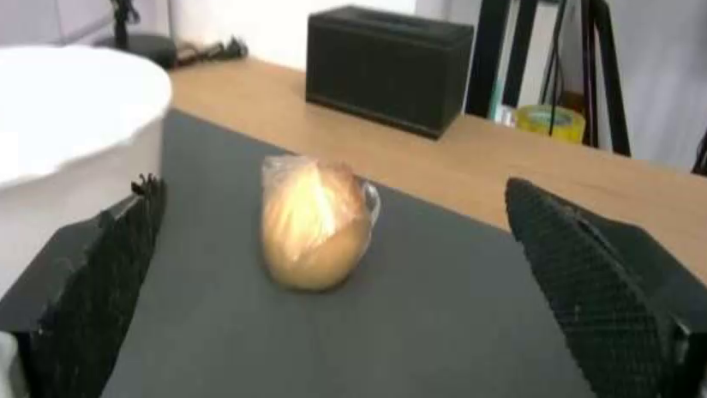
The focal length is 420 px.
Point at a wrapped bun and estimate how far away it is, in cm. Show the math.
Position in the image: (315, 223)
Opposite edges: (261, 222), (375, 225)
Apparent size = sqrt((375 - 261)^2 + (225 - 222)^2) = 114 px
True size: about 8.3 cm
Distance from the camera = focal length * true size / apparent size = 420 * 8.3 / 114 = 30.6 cm
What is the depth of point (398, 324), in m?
0.29
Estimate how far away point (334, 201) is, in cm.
28.6
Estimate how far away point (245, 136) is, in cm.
51.2
